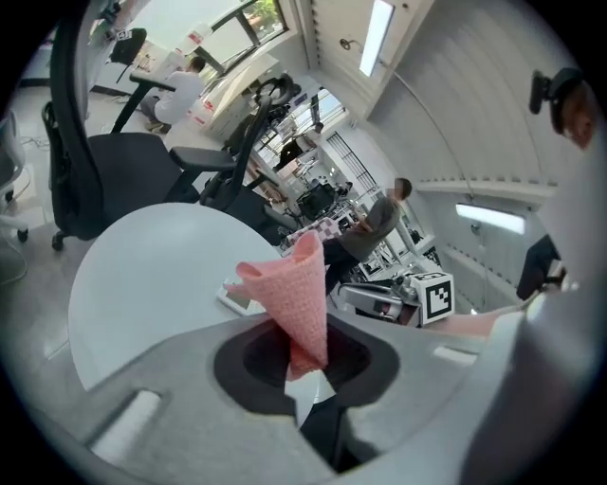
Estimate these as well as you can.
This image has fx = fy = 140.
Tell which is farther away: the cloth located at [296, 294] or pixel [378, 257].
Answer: pixel [378, 257]
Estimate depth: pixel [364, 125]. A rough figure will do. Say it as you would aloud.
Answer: two hundred thirty-seven centimetres
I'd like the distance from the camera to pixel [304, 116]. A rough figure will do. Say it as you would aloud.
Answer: four hundred fourteen centimetres
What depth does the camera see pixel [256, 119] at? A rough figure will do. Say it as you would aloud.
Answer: forty-three centimetres
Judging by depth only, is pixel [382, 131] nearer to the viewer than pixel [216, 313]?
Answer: no
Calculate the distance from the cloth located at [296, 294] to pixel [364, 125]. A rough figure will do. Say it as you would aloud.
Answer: three hundred fifty-six centimetres
